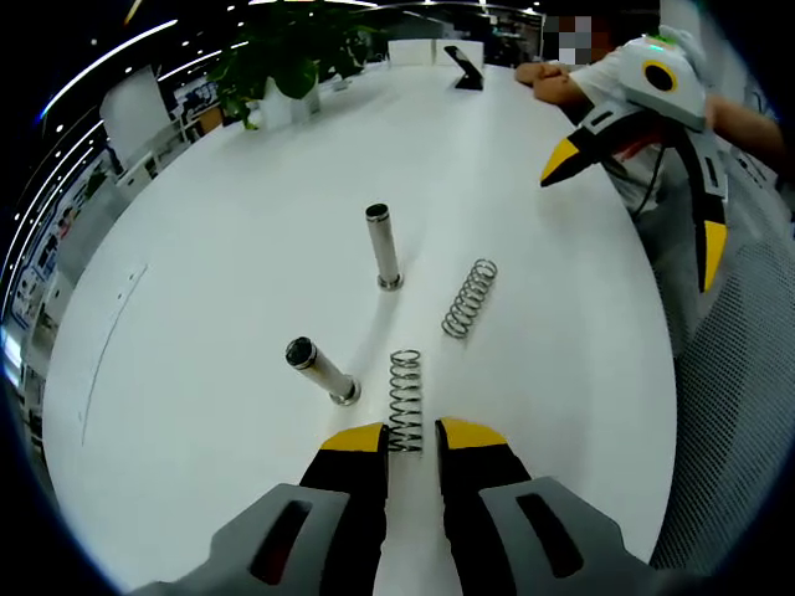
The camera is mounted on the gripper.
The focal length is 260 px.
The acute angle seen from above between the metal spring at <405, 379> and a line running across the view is 88°.
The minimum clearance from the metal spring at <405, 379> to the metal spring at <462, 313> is 0.021 m.
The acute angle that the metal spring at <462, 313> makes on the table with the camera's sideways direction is 58°.
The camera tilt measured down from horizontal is 56°.
